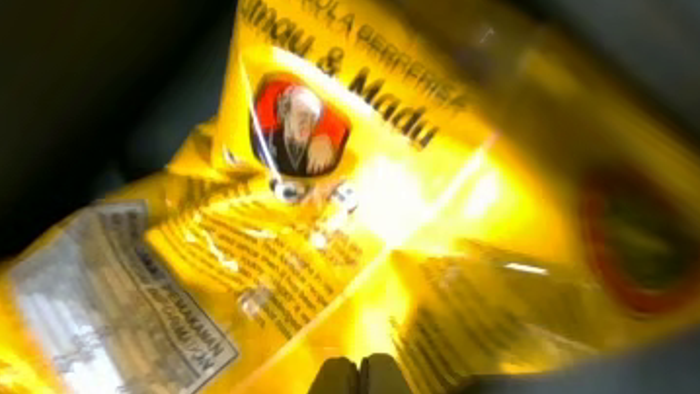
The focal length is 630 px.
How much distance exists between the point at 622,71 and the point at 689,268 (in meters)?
0.04

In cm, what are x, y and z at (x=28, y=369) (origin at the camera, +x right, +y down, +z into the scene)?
(-6.4, 3.4, 12.7)

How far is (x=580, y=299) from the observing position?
12.0 cm

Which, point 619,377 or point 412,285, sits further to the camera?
point 619,377

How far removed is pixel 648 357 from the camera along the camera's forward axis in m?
0.14

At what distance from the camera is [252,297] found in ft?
0.41

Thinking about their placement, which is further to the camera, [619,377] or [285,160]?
[619,377]

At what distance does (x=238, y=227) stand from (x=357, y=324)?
0.03 metres

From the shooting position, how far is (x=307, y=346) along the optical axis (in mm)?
125

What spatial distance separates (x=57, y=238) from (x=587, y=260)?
0.10 m

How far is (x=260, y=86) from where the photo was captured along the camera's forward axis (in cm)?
12.0

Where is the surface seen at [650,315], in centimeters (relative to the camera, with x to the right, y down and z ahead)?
(5.6, 2.2, 11.9)

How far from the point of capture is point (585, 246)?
11.7cm

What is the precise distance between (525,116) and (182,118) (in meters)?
0.08

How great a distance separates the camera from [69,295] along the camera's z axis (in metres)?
0.13

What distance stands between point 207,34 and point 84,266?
0.06m

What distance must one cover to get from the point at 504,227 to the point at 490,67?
30mm

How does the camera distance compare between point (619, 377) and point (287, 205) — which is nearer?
point (287, 205)

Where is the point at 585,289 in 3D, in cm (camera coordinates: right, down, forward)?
(4.4, 1.7, 11.9)

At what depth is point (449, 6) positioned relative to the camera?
11.7 cm

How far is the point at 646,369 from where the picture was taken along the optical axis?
0.14 metres
